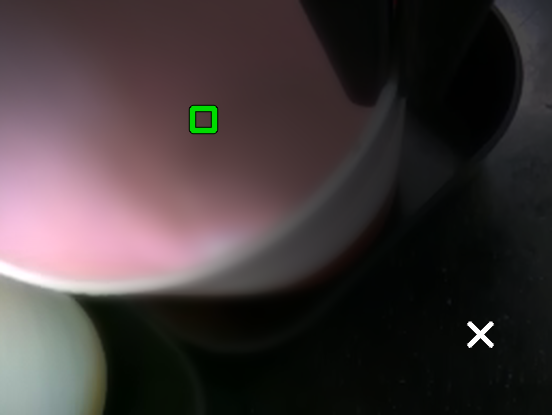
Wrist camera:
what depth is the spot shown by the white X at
15.8 cm.

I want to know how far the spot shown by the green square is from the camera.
16.7 cm.

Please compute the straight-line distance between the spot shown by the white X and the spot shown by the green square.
8.1 cm.

